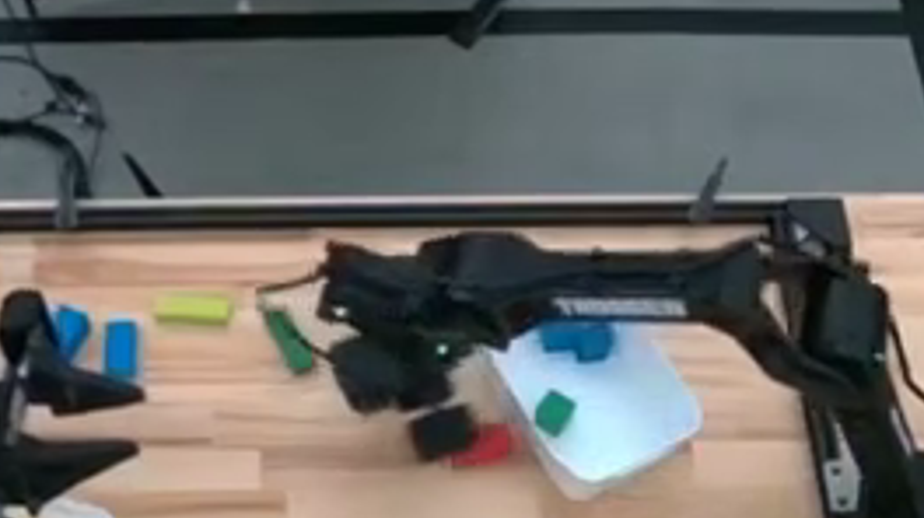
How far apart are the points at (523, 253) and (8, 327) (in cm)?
35.9
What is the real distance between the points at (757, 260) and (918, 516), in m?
0.305
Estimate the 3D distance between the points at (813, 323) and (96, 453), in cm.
47.4
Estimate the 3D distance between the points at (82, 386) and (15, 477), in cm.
8.3
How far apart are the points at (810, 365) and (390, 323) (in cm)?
30.9
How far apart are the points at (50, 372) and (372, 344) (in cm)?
30.7
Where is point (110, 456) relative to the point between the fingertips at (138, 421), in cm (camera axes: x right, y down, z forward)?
-1.3, 2.1, -1.9
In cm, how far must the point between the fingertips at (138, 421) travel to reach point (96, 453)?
3.7
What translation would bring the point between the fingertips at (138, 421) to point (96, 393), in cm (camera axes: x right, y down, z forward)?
-3.1, -1.8, 1.6
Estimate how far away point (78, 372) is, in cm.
71.8
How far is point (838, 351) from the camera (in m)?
0.722
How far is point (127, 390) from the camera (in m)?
0.716
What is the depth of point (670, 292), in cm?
74.0
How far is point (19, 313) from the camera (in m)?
0.729
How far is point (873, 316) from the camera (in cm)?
73.7
